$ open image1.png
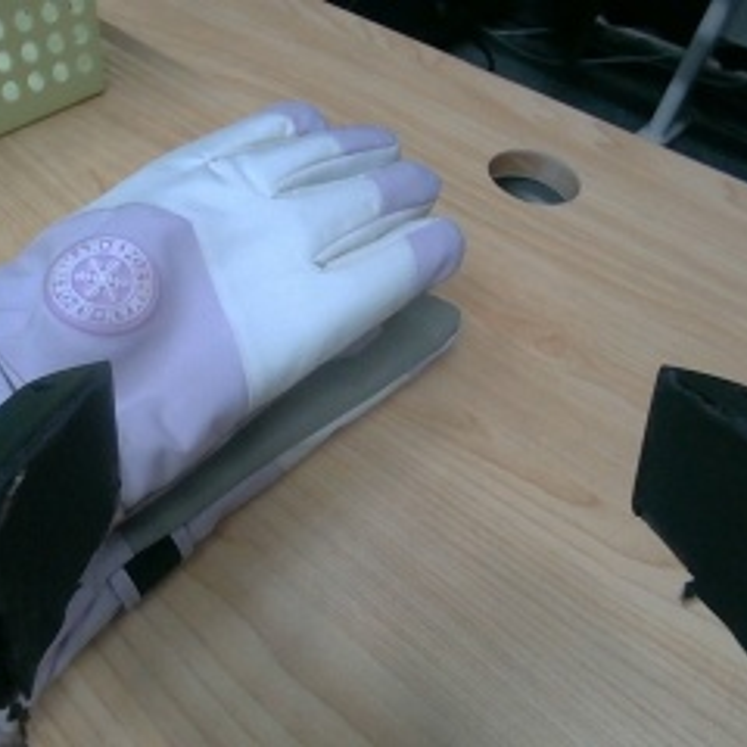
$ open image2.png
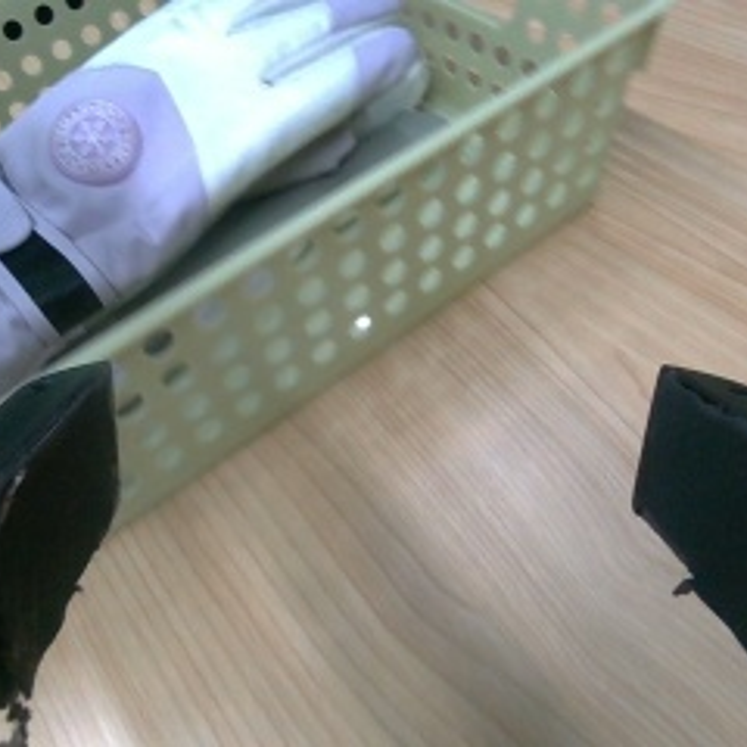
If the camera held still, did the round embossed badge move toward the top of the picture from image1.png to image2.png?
yes
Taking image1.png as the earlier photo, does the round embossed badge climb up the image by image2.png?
yes
